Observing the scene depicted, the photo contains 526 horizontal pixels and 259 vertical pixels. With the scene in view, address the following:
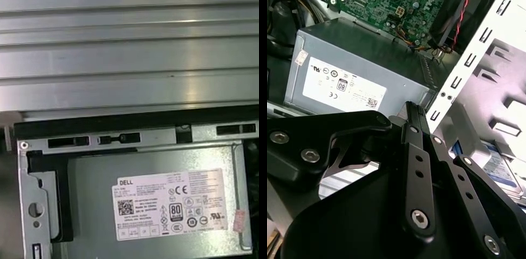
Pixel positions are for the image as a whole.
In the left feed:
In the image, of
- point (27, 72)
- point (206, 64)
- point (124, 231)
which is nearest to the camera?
point (124, 231)

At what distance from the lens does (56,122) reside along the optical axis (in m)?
0.21

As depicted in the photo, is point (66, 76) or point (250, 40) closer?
point (66, 76)

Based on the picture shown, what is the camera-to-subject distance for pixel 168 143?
222mm

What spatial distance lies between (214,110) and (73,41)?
224 millimetres

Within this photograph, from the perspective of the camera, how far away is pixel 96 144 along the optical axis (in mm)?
213

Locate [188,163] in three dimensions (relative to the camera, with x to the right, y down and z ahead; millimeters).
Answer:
(40, 24, 231)

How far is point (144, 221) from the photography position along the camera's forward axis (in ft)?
0.73

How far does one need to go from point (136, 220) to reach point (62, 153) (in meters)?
0.07

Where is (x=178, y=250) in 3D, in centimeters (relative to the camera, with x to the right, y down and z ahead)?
(3.4, 8.2, 22.3)

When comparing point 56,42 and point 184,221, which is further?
point 56,42

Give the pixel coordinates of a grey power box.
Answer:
(149, 207)

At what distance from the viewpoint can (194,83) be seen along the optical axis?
409 millimetres

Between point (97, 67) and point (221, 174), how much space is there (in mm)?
215

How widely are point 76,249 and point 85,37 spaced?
0.26m

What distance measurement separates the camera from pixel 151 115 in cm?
22.0

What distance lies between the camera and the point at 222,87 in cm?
41.3

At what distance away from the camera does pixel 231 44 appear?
0.42 meters
